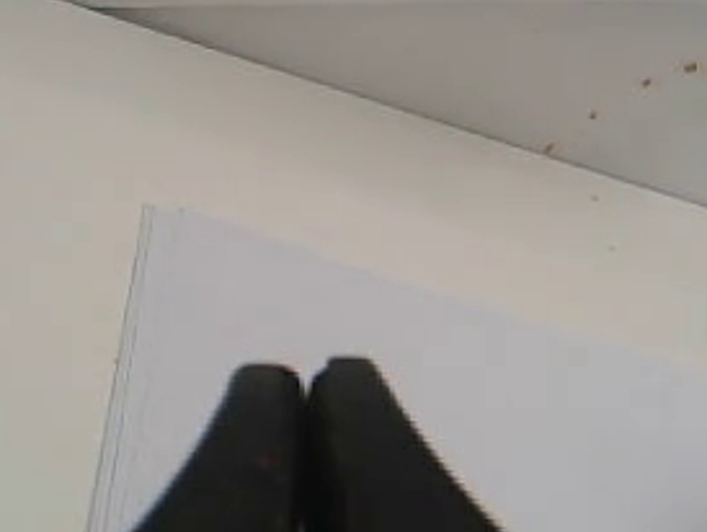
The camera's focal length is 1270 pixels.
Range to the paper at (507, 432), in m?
roughly 0.524 m
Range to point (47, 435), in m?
roughly 0.417 m
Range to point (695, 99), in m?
roughly 0.738 m
